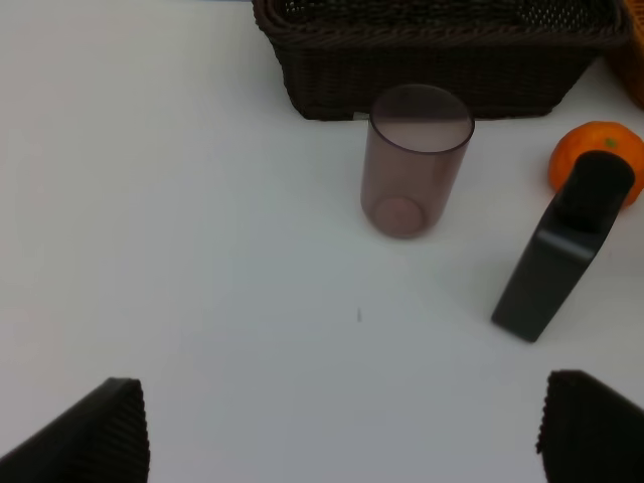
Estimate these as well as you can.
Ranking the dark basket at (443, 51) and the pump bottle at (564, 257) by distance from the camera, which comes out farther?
The dark basket

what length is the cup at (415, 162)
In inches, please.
4.4 in

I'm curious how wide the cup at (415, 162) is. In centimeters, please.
6.3 cm

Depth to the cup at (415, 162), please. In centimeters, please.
38.6 cm

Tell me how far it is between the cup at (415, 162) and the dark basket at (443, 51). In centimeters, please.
11.7 cm

